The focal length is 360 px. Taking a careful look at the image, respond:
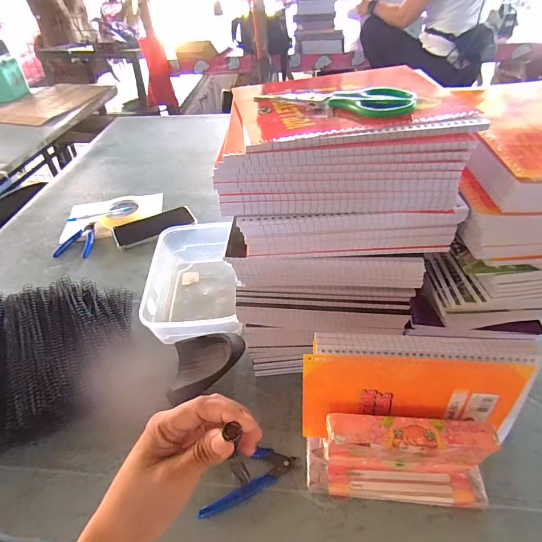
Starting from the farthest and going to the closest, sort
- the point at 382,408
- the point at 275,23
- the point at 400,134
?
the point at 275,23
the point at 382,408
the point at 400,134

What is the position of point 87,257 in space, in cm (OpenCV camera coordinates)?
(-37.6, -2.7, 73.3)

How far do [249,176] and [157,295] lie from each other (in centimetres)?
35.3

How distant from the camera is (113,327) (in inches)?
22.21

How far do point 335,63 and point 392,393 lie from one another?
2.060 meters

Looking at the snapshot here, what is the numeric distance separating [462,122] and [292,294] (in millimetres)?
230

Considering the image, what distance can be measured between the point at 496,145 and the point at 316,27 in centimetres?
242.8

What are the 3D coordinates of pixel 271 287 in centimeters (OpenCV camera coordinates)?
(0.0, 1.9, 40.5)

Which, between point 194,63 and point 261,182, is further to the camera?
point 194,63

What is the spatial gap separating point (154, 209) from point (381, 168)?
2.220ft

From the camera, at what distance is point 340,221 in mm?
312

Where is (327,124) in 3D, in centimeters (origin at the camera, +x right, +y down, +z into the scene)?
(4.8, -12.3, 30.1)

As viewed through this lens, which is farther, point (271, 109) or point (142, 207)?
point (142, 207)

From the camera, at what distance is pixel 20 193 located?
154.6 cm

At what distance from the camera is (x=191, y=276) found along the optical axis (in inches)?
26.06

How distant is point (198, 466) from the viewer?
0.241 metres

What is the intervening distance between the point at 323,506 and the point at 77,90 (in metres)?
2.551

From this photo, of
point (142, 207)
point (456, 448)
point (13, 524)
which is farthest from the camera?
point (142, 207)

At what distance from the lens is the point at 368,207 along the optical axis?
0.303m

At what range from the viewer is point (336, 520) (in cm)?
38.5

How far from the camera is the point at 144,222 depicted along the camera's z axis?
2.674ft

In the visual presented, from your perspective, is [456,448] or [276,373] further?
[276,373]

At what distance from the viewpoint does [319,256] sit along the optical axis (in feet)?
1.156
